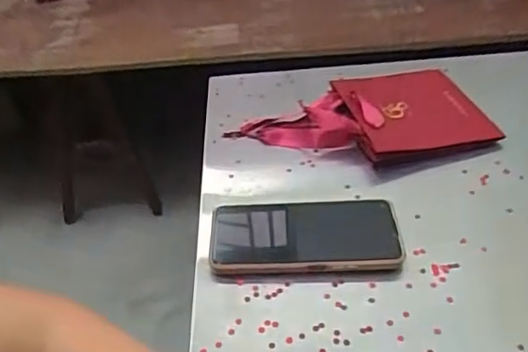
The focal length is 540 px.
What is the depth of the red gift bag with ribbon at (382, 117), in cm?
58.8
